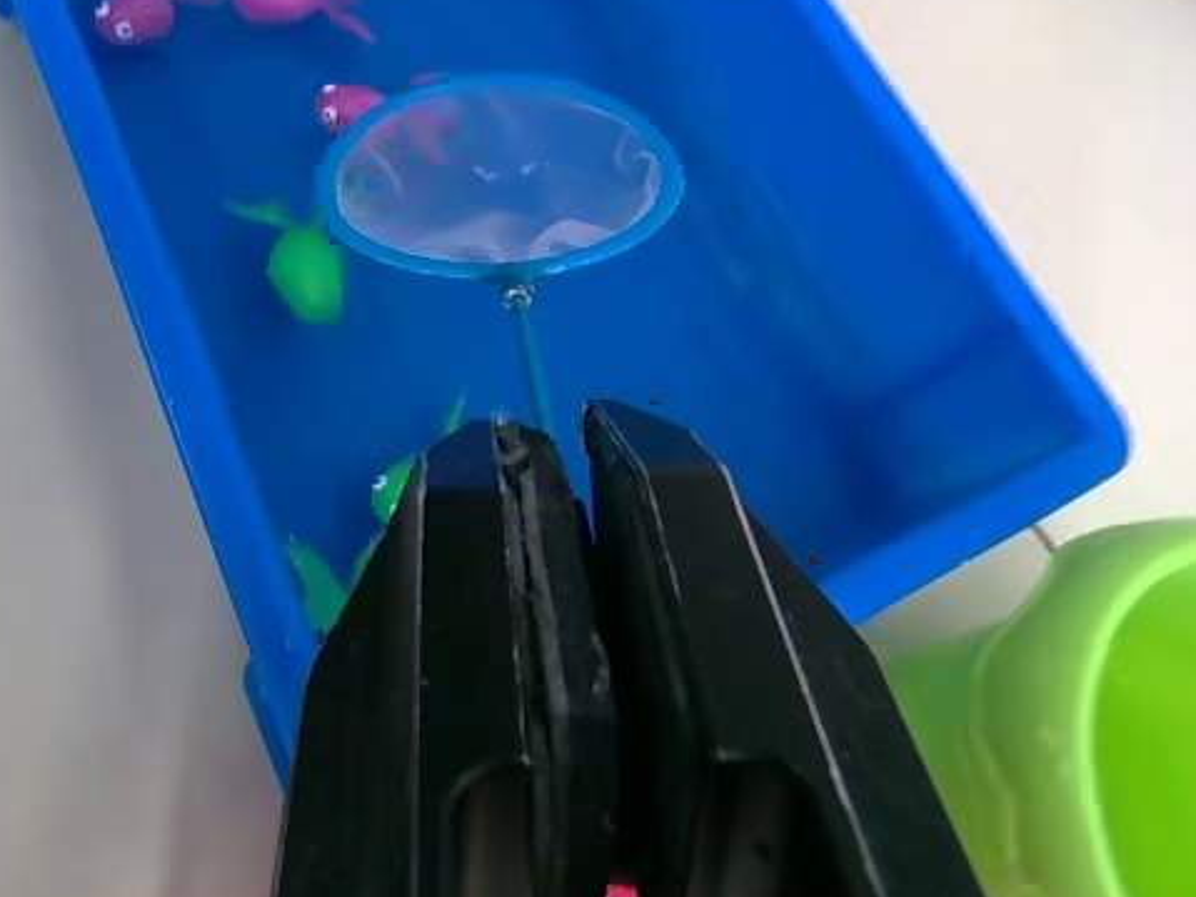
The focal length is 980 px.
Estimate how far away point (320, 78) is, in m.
0.27
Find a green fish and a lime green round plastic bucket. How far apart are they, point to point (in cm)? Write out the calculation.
Green fish: pixel (303, 263), depth ≈ 23.3 cm
Lime green round plastic bucket: pixel (1102, 858), depth ≈ 15.2 cm
Gap in the image plane ≈ 17.4 cm
Depth gap = 23.3 - 15.2 = 8.1 cm
Straight-line distance = √(gap in the image plane² + depth gap²) = √(17.4² + 8.1²) = 19.2 cm
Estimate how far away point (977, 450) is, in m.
0.24
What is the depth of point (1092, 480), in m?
0.21
